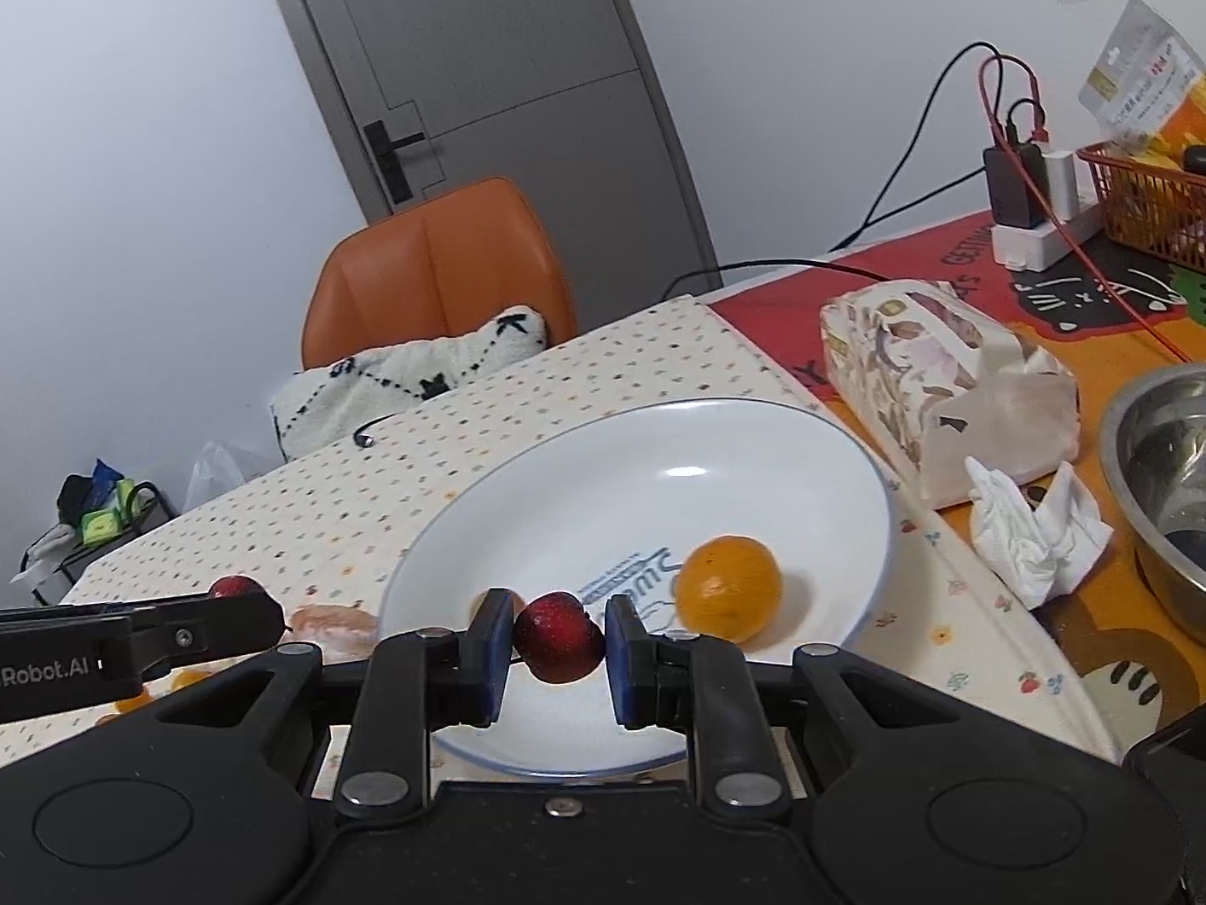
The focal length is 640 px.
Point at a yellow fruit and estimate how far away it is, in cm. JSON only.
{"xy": [727, 588], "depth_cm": 20.4}
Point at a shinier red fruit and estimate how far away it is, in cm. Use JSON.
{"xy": [556, 638], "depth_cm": 11.9}
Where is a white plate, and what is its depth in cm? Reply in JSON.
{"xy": [599, 511], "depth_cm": 31.0}
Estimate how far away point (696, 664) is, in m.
0.089
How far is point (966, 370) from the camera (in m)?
0.218
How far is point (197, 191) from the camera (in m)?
1.449
